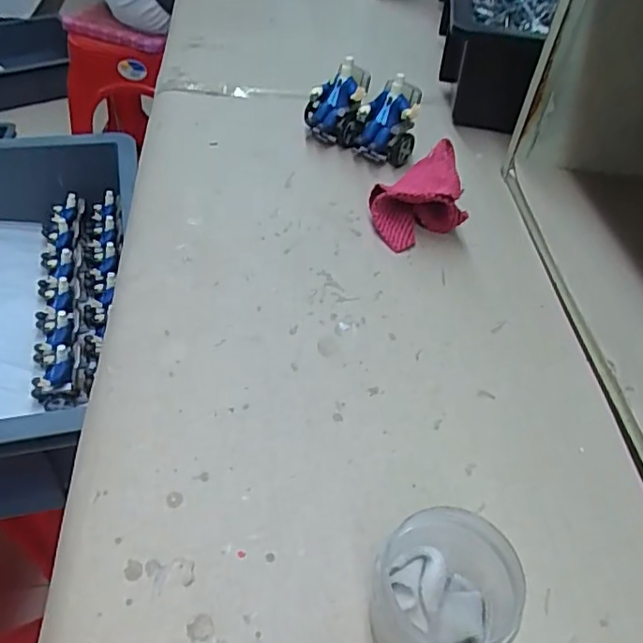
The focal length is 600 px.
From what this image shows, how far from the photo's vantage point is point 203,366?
328 millimetres

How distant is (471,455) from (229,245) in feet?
0.681

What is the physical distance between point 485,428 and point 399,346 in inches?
2.76

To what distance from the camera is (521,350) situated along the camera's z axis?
357 mm

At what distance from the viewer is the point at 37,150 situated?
71.0 cm

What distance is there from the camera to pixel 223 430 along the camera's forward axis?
301 mm

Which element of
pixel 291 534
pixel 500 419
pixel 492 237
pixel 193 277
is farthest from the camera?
pixel 492 237

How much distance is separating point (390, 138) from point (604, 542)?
33.7 centimetres

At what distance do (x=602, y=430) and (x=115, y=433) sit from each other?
25.2 centimetres

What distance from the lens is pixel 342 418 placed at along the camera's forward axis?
313 millimetres

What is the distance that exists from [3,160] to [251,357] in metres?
0.555

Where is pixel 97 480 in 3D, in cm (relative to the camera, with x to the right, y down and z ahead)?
(-10.3, 7.3, 27.4)

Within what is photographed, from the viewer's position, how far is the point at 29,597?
37.62 inches

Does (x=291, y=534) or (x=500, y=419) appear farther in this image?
(x=500, y=419)

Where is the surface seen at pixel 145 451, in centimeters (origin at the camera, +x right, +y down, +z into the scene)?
(-8.5, 6.3, 28.7)

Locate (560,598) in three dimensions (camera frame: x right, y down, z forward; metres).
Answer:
(0.103, 0.120, 0.257)

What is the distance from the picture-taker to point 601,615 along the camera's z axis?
0.253 m

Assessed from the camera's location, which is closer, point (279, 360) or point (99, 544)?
point (99, 544)

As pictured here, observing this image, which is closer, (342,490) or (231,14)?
(342,490)

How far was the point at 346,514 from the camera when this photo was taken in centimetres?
27.6

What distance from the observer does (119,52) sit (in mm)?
1341

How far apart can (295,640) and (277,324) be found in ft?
0.571

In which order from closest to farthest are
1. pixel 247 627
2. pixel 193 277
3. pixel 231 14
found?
pixel 247 627 < pixel 193 277 < pixel 231 14
